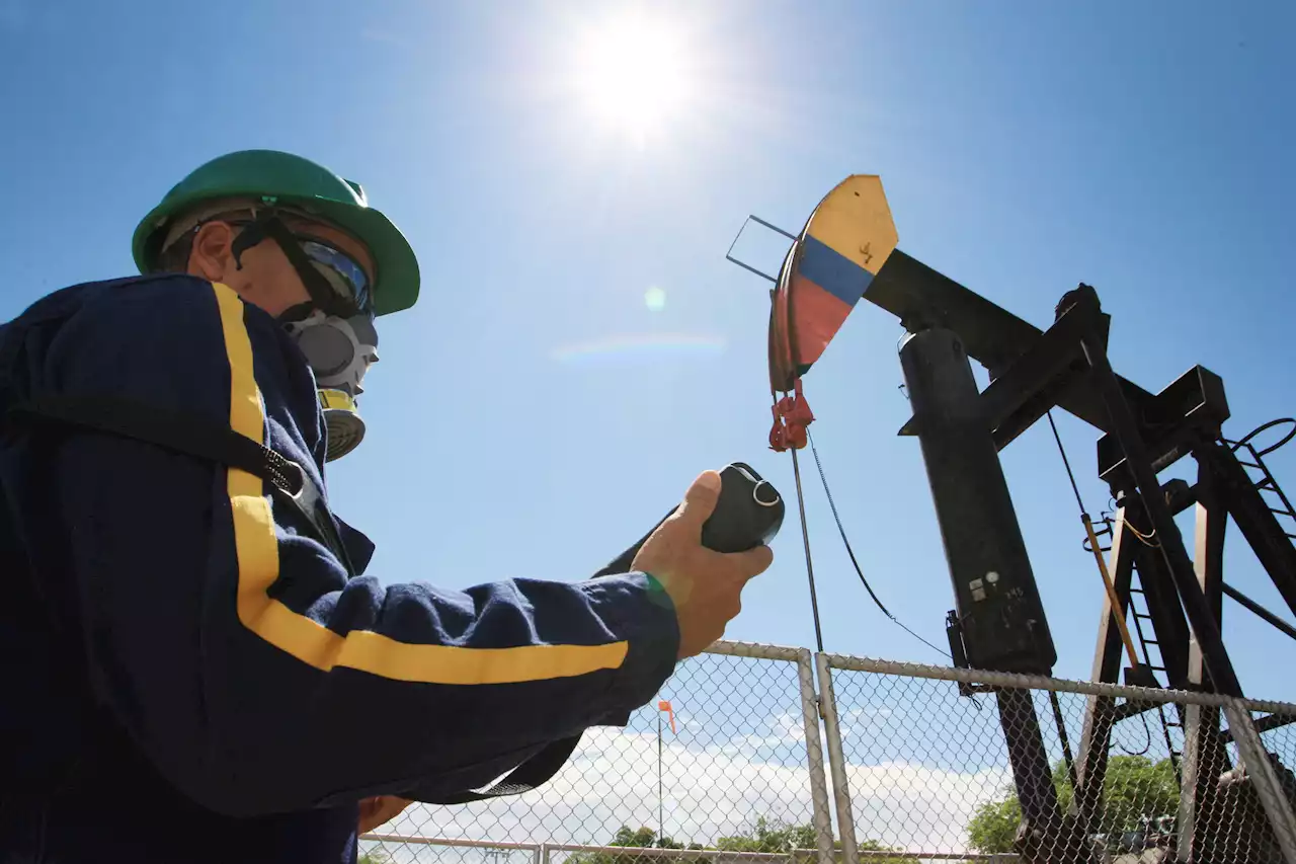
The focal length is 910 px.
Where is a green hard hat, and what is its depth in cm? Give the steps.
Pixel: (295, 194)
Opposite edges: (175, 184), (408, 244)
Size in pixels = sqrt((408 - 175)^2 + (244 - 184)^2) = 241 px
Physical size: about 26.5 cm
Depth = focal length * physical size / size in pixels = 910 * 26.5 / 241 = 100.1 cm
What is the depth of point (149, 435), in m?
0.52
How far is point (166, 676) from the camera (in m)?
0.49
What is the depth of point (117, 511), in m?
0.51
